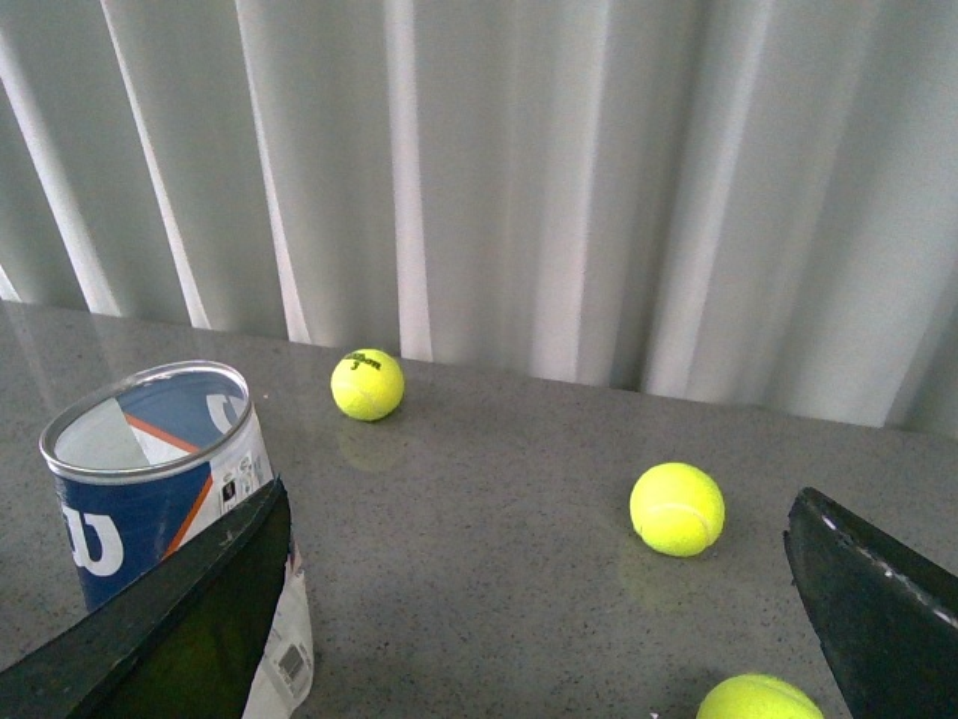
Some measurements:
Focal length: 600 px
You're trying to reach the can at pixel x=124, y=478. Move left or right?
left
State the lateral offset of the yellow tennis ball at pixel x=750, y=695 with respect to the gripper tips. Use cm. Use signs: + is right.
12.8
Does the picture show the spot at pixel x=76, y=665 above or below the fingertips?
below
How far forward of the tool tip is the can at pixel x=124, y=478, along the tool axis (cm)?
8.6
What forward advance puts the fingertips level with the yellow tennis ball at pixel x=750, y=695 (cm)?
9.9
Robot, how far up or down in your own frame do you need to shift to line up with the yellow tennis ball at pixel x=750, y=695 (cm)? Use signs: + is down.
22.2
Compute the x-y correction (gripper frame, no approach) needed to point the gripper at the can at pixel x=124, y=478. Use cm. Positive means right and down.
(-13.5, 7.0)
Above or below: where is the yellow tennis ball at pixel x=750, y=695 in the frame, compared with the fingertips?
below
